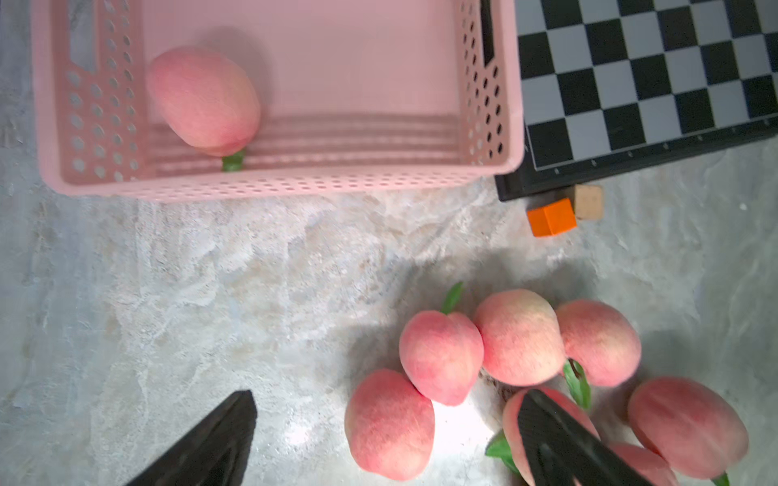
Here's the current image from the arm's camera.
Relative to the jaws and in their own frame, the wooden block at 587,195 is twenty-one centimetres right, one centimetre up and twenty-one centimetres forward.
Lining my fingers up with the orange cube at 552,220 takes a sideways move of seventeen centimetres right.
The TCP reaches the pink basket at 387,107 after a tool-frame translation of zero centimetres right, eight centimetres up and twenty-five centimetres forward.
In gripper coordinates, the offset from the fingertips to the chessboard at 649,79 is twenty-seven centimetres right, eleven centimetres up and twenty-five centimetres forward.
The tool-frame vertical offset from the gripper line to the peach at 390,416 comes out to thirteen centimetres down.
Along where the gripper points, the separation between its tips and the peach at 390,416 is eight centimetres.
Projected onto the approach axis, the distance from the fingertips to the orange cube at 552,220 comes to nineteen centimetres.
